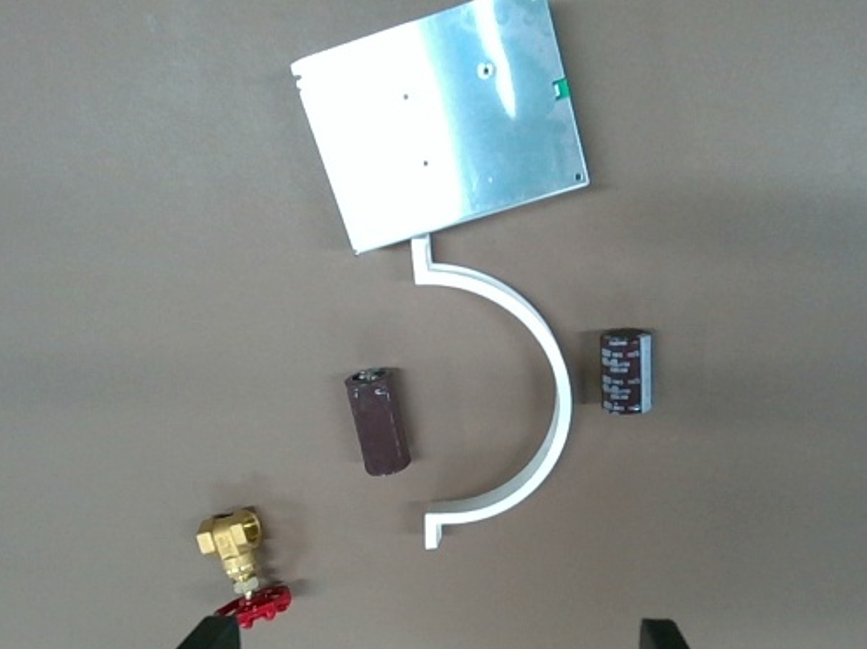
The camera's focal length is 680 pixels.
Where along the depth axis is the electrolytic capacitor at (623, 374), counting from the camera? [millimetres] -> 392 millimetres
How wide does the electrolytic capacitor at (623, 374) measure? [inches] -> 1.2 inches
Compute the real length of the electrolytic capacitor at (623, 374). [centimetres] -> 5.0 centimetres
